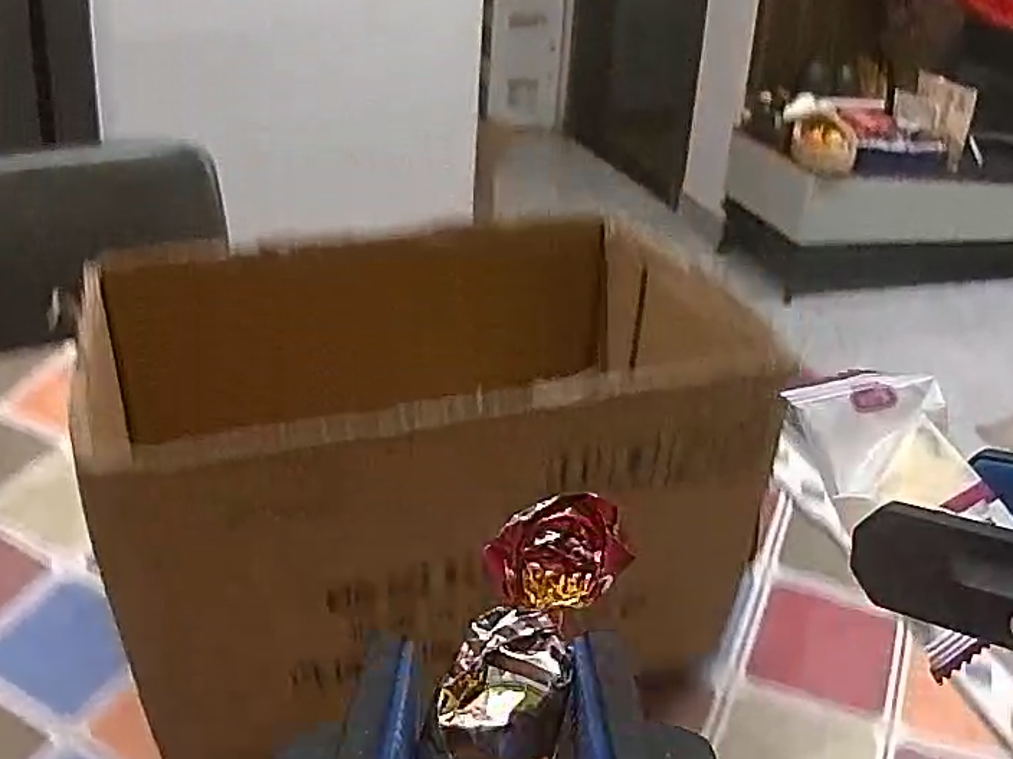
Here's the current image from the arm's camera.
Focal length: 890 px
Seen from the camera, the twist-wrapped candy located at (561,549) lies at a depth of 12.8 cm.
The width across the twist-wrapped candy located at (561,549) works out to 2.0 cm.
